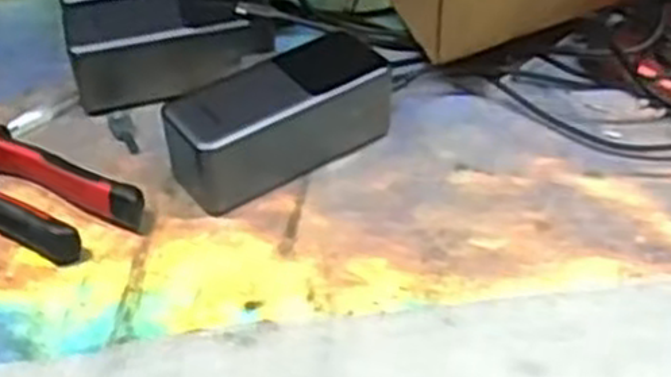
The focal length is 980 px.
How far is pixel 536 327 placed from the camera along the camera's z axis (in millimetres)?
478

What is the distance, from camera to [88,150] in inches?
23.36

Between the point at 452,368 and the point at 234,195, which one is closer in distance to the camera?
the point at 452,368

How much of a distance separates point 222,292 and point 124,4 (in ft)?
0.72

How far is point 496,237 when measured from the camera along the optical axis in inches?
20.76

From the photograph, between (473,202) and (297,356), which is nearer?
(297,356)

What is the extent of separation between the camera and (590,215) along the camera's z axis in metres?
0.54

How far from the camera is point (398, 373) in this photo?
0.46 metres

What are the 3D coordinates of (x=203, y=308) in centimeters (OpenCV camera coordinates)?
(-6.8, 6.2, 49.5)

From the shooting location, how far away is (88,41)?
1.970 feet

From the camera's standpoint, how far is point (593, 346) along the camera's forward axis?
46.9 cm

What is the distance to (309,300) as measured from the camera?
49.7 cm

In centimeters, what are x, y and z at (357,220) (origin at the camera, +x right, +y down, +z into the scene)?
(1.2, 1.8, 54.2)

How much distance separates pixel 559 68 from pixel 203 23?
227 mm

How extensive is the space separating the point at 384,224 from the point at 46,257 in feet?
0.61

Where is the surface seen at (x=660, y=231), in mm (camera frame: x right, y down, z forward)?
(171, 23, 525)

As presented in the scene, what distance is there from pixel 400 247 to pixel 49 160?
207mm

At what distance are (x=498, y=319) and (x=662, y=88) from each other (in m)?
0.19

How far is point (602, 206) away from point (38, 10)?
1.431ft

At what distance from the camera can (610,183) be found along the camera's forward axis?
0.56m

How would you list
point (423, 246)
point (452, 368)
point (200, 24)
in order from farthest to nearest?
point (200, 24) > point (423, 246) > point (452, 368)

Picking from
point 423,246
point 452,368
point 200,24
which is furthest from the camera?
point 200,24

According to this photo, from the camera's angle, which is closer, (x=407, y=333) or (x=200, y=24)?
(x=407, y=333)
